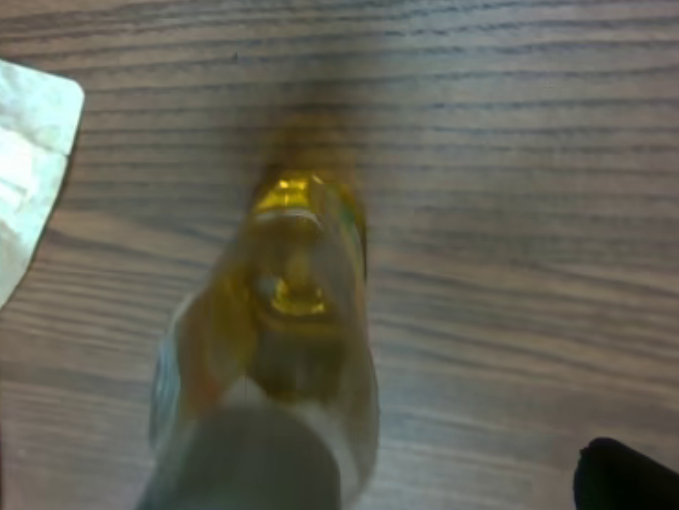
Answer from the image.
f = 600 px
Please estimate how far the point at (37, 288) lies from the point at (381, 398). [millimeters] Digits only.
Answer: 152
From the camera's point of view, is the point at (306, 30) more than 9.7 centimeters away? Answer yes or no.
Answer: Yes.
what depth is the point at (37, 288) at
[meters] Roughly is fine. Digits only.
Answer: 0.24
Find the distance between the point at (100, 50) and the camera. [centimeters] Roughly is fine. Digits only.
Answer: 21
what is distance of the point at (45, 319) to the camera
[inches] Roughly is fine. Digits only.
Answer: 10
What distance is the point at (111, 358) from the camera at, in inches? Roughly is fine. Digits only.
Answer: 10
